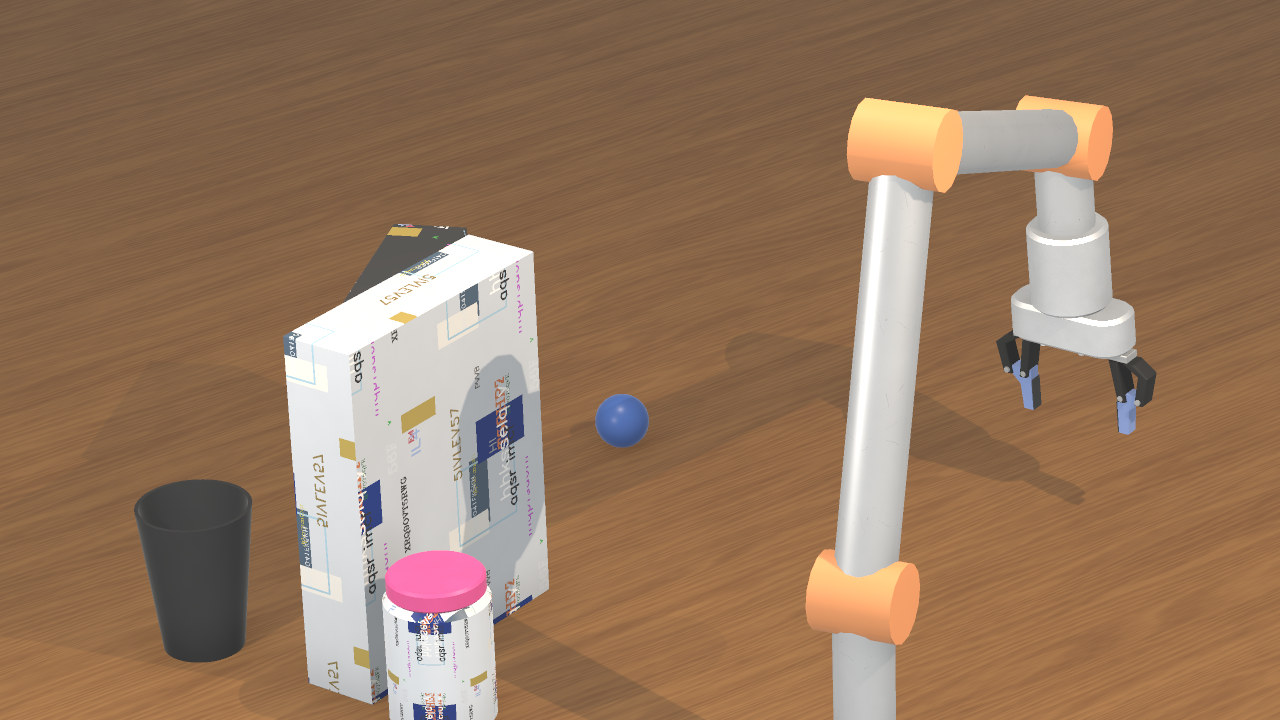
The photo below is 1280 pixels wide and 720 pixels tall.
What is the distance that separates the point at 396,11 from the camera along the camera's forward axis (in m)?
4.481

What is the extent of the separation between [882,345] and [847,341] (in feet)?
2.560

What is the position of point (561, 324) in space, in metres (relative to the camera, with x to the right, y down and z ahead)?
(-0.066, -0.030, 3.774)

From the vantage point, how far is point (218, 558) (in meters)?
3.210

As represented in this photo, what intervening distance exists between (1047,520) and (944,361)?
30.1cm

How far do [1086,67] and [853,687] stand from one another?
1.399 m

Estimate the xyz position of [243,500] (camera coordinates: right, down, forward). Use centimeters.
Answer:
(-28.9, 10.2, 324.9)

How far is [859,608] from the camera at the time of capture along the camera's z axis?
2.968 m

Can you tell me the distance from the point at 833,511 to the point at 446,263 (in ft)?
1.362

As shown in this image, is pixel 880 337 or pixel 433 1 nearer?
pixel 880 337

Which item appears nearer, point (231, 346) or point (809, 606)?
point (809, 606)

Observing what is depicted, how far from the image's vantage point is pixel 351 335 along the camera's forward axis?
10.160 feet

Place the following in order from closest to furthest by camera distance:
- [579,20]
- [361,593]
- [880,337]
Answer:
[880,337] < [361,593] < [579,20]

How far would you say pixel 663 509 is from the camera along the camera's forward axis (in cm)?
345.2

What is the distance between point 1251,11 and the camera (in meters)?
4.400

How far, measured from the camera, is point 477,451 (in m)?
3.220

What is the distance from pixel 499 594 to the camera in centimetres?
328.4

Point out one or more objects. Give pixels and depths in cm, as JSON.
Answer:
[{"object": "box", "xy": [415, 447], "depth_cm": 315.7}, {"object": "ball", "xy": [622, 420], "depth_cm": 352.7}]
